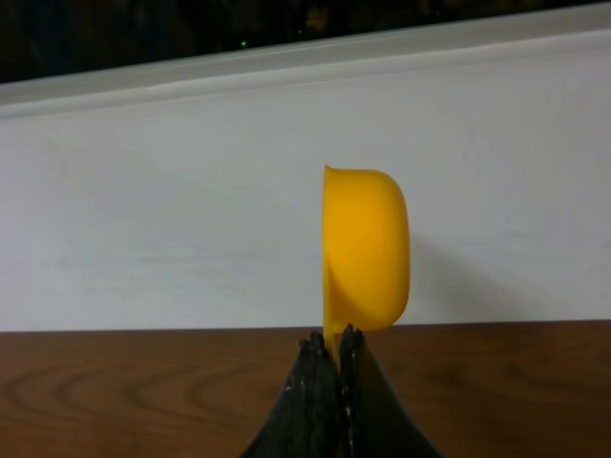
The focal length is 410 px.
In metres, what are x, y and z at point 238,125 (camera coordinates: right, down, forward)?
(-0.069, -0.108, 0.433)

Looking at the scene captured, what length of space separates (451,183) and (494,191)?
0.158ft

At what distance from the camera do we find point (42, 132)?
0.47 metres

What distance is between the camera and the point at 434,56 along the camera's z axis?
14.41 inches

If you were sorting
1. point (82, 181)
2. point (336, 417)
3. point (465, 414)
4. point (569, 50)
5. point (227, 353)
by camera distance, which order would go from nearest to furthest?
point (336, 417), point (569, 50), point (465, 414), point (82, 181), point (227, 353)

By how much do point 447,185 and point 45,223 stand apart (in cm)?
50.6

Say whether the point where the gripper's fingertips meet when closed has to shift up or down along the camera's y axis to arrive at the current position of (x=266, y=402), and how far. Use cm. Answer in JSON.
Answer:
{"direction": "down", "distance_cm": 18.5}

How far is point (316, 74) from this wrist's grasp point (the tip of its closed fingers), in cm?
34.6

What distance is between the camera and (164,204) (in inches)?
19.90

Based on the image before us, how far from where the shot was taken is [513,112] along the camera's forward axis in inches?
15.24

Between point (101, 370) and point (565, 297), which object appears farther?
point (101, 370)

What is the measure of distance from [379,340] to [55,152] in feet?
1.53

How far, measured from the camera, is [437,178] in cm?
44.0

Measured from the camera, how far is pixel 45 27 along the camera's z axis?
1.14 meters

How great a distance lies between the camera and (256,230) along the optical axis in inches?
20.17

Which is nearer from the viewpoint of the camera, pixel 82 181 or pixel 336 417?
pixel 336 417

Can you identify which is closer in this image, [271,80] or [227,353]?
[271,80]

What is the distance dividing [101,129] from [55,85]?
77mm

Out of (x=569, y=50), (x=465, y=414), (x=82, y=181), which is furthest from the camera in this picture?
(x=82, y=181)

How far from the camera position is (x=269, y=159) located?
1.482 ft

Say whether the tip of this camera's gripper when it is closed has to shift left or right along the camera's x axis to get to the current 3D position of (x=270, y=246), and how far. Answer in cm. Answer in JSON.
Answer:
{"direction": "left", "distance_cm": 4.7}

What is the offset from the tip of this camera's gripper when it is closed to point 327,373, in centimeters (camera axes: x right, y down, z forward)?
(0.0, -0.6, -1.3)

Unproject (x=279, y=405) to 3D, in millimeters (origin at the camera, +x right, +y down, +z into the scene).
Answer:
(-4, 31, 72)

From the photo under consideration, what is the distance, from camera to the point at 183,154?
1.513ft

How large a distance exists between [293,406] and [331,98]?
1.211ft

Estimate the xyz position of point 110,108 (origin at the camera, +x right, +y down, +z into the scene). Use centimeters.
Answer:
(-20.5, -12.7, 44.1)

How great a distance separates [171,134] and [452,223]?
0.33 m
